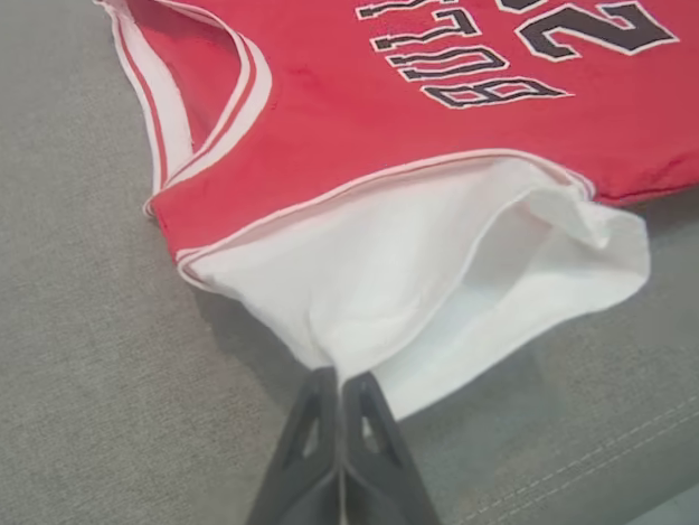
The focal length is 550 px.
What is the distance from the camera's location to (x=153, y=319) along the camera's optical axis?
24.9 centimetres

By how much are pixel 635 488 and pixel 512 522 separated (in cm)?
5.7

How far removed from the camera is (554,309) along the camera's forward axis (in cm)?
14.0

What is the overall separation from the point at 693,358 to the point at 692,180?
82 mm

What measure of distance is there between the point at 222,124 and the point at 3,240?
0.398 feet

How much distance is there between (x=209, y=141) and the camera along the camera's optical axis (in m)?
0.281

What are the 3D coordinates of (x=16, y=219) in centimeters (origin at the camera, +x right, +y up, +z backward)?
(-16.6, 2.1, -27.9)

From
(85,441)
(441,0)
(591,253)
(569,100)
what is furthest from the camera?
(441,0)

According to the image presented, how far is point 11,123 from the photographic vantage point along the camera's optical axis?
316 millimetres

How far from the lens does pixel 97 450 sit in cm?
22.1

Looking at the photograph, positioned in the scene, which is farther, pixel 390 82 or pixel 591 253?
pixel 390 82

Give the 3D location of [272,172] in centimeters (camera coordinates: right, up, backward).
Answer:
(-3.6, 4.1, -26.6)

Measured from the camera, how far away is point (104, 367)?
0.782 ft

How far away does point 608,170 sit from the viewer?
257mm

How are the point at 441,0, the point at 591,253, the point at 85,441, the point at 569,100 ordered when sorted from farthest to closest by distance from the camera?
the point at 441,0
the point at 569,100
the point at 85,441
the point at 591,253

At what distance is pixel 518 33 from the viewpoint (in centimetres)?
32.4

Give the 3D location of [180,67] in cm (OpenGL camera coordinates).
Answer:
(-9.4, 10.8, -32.5)

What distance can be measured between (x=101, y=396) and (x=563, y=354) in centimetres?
20.4

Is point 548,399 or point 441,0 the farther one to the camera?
point 441,0

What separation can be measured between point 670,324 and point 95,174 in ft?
0.952

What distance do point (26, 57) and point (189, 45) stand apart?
4.16 inches

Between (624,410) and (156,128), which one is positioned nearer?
(624,410)

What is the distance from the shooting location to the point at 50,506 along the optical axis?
21.1cm
